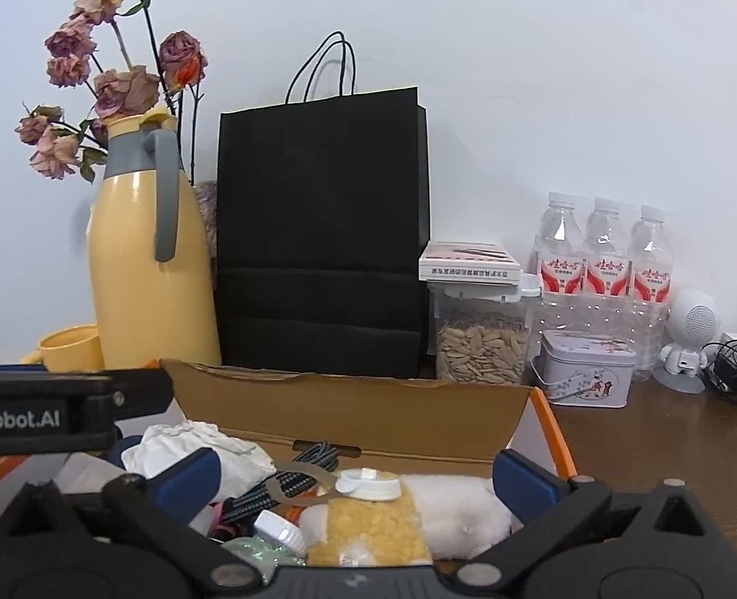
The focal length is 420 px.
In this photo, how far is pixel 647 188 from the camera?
1.500 feet

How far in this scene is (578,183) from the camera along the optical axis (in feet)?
1.59

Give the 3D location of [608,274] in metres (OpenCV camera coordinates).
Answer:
(0.290, -0.038, 0.449)

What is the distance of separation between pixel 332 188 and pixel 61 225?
65.8cm

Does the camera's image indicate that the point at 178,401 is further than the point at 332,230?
No

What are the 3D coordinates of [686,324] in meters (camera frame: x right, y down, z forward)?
(0.404, 0.017, 0.421)

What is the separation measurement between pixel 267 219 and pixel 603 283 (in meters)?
0.41

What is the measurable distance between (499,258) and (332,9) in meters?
0.43

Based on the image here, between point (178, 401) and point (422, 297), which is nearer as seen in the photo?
point (178, 401)

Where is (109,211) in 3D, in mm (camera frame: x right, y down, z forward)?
(-259, -97, 360)

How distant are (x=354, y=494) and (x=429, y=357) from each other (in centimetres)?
32.7

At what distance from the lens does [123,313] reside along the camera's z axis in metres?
0.37

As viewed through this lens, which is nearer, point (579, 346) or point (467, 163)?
point (579, 346)

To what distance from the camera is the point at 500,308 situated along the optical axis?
16.35 inches

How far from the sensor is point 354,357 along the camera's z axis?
1.564 feet

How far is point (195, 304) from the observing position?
1.346 feet

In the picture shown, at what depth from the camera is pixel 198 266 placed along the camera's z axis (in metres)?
0.41

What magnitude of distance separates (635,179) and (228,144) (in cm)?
52.2

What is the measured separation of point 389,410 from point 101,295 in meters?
0.32

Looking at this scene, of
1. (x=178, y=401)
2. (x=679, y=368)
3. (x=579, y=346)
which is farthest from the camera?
(x=679, y=368)

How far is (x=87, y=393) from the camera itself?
0.11 metres

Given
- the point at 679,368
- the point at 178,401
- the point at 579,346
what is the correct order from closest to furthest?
the point at 178,401 → the point at 579,346 → the point at 679,368

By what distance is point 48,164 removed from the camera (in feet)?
1.31
